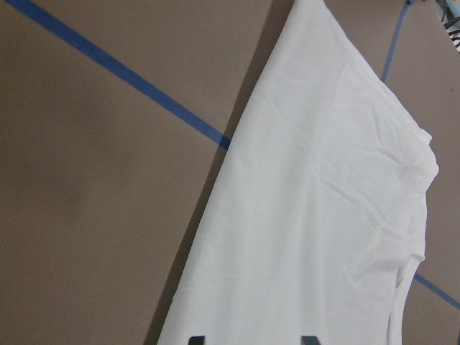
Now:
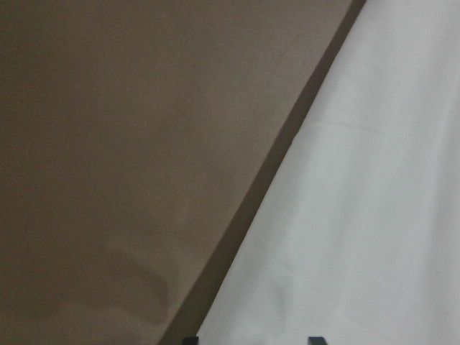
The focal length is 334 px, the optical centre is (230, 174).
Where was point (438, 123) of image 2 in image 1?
[305, 235]
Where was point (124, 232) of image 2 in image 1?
out of view
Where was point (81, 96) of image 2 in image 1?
out of view
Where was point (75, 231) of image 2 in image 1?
out of view
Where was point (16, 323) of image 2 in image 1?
out of view
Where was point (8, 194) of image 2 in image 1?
out of view
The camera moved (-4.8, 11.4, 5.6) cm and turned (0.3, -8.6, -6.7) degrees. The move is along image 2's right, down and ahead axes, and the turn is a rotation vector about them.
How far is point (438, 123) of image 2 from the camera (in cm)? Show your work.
Match in image 1: (305, 235)
Lens distortion: small
Corrected for the turn = (305, 235) rotated by (-0.3, 8.6, 6.7) degrees = (352, 251)
Shift in y = 251 − 123 = 128 px
Pixels from centre = 251 − 174 = 77 px
Depth = (focal length × move down − pixels from centre × move ahead) ÷ shift = (334 × 11.4 − 77 × 5.6) ÷ 128 = (3807.6 − 431.2) ÷ 128 = 3376.4 ÷ 128 = 26.4 cm
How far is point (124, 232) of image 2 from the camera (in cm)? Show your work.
Match in image 1: out of view, so can't triangulate
Depth ≈ 15.7 cm
